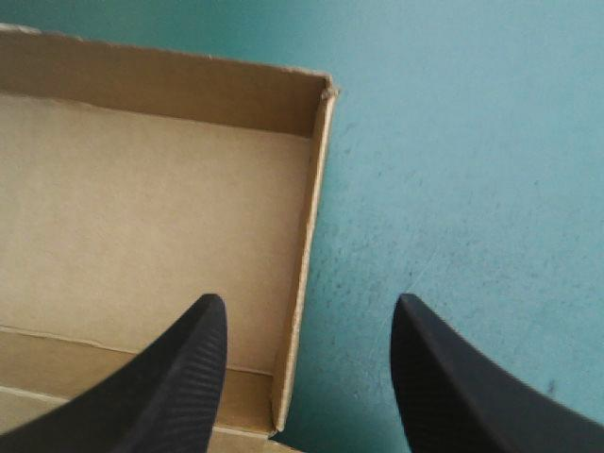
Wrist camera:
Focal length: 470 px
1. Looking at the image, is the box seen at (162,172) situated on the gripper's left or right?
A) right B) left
B
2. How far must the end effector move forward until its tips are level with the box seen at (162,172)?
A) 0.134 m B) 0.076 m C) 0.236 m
C
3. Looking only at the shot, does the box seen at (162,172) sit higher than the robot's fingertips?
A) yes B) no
A
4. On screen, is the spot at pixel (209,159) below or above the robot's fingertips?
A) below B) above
B
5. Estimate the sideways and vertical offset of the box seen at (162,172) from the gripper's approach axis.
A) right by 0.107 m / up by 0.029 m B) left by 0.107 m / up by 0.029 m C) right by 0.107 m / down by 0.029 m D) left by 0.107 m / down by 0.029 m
D
